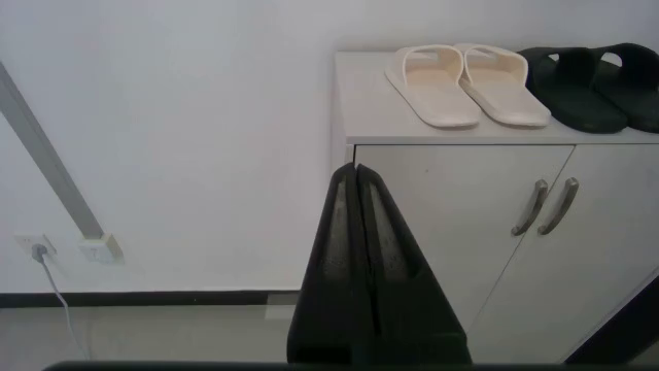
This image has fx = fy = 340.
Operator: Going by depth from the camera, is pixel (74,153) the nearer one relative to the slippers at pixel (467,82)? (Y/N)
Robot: N
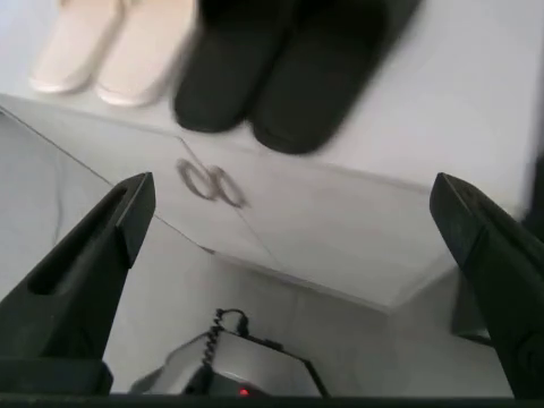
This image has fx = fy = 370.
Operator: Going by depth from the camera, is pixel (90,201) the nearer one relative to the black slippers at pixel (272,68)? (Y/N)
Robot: N
